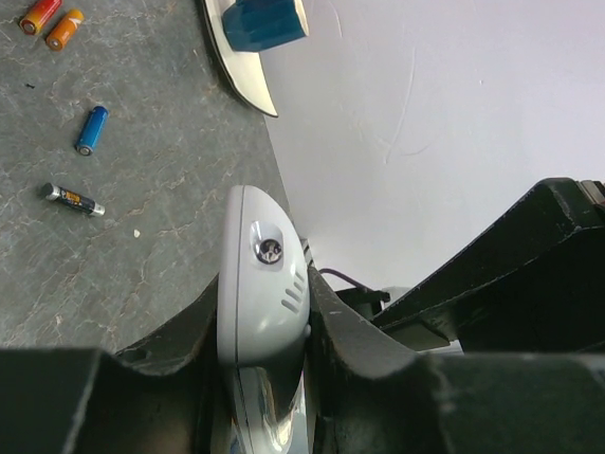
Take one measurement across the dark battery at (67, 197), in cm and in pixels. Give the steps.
Real size: about 4.2 cm
Edges: (42, 189), (104, 211)
Size in pixels = sqrt((104 - 42)^2 + (211 - 189)^2) = 66 px
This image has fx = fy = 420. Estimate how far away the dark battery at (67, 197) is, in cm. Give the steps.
Distance = focal length * real size / size in pixels = 420 * 4.2 / 66 = 26.7 cm
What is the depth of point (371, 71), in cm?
71.4
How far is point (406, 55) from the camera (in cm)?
69.6
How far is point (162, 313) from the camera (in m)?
0.324
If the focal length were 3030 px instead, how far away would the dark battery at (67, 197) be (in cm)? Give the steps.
Distance = focal length * real size / size in pixels = 3030 * 4.2 / 66 = 192.8 cm
